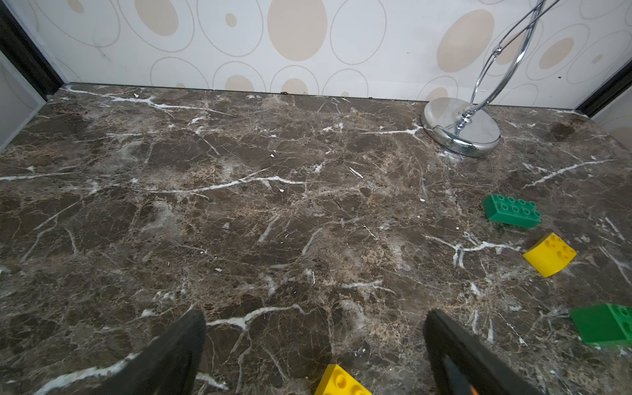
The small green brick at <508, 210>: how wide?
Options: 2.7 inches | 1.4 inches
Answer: 1.4 inches
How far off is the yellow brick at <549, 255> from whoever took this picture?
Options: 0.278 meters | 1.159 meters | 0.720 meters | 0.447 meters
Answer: 0.278 meters
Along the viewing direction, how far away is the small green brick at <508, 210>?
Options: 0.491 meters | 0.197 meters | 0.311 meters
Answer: 0.311 meters
